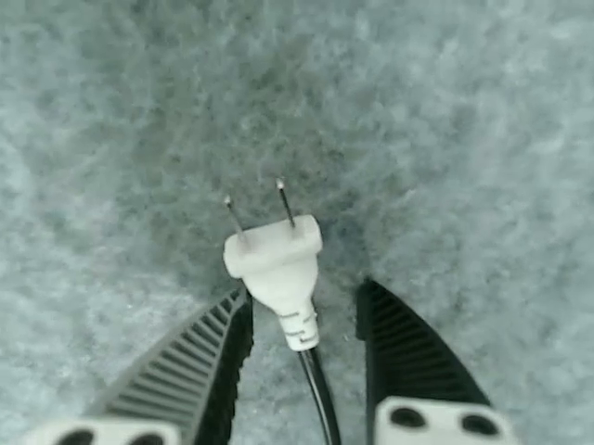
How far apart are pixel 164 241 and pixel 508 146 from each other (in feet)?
0.298

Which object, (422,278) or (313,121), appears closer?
(313,121)

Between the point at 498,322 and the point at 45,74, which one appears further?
the point at 498,322

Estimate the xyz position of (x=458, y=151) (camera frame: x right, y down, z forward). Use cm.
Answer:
(4.1, -1.8, 10.4)

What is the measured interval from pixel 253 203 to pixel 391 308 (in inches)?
1.73

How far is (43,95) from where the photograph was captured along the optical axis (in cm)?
9.6

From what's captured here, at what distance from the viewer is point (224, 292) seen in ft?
0.390

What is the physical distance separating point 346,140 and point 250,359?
0.074 m

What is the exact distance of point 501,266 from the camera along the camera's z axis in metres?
0.119

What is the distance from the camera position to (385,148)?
10.3 cm

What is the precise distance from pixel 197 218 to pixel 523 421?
0.133 m

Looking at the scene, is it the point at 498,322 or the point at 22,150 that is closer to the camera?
the point at 22,150

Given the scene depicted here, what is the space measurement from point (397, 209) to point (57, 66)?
8.7 centimetres

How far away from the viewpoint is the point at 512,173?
107mm

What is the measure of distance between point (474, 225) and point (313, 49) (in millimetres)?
63

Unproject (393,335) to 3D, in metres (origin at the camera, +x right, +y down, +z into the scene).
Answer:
(0.023, 0.026, 0.097)

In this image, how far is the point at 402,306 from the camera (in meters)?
0.105

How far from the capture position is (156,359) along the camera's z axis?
0.091 m

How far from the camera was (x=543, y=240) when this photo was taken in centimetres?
11.6

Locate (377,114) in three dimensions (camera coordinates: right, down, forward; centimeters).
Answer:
(2.0, -2.6, 9.9)

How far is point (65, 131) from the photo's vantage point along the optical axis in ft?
0.325
